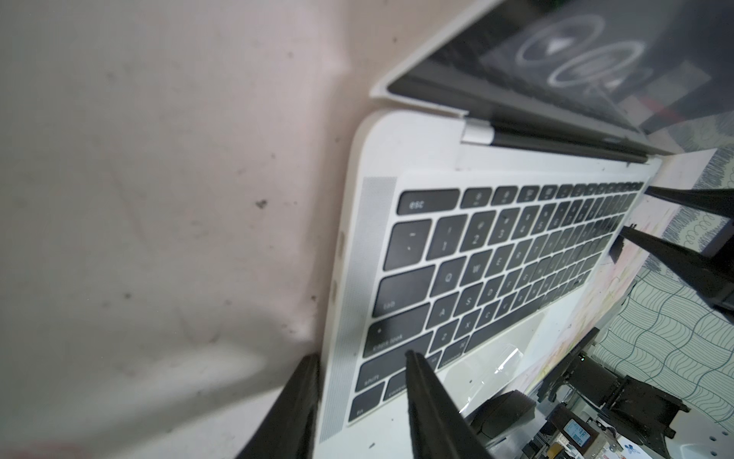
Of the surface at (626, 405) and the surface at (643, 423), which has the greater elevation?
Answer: The surface at (643, 423)
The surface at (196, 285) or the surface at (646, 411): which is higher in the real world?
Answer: The surface at (646, 411)
